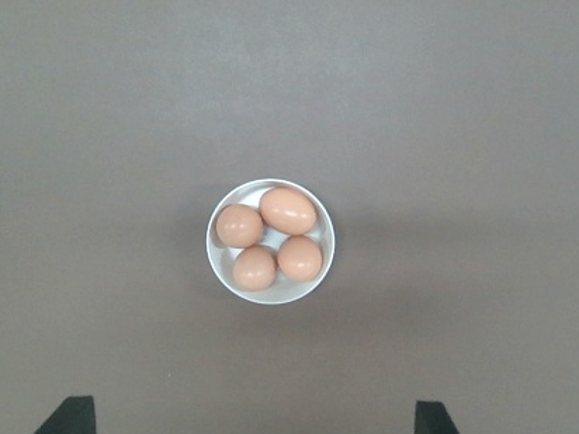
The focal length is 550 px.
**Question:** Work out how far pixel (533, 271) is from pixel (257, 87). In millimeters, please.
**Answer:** Approx. 336 mm

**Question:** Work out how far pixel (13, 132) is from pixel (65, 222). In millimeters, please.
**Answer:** Approx. 102 mm

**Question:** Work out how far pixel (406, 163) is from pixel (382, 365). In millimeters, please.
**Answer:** Approx. 214 mm

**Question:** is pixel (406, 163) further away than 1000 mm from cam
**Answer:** No

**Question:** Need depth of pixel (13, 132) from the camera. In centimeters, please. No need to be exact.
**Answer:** Approx. 54 cm

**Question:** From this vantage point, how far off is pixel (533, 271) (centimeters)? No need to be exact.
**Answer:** Approx. 55 cm

